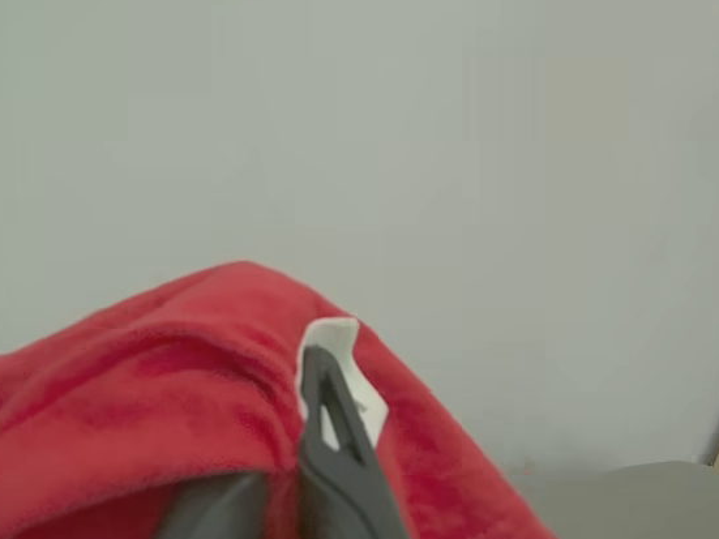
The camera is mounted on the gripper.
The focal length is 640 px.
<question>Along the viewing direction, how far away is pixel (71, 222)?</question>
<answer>441 millimeters</answer>
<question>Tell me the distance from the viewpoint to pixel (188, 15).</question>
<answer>449 millimeters</answer>
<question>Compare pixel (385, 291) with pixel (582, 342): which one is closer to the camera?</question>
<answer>pixel (385, 291)</answer>
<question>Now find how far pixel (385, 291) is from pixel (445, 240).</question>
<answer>79 millimeters</answer>
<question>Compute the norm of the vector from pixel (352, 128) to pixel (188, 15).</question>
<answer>159 millimeters</answer>
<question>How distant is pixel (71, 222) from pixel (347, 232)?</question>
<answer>234 millimeters</answer>
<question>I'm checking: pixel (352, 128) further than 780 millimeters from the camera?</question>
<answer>nope</answer>
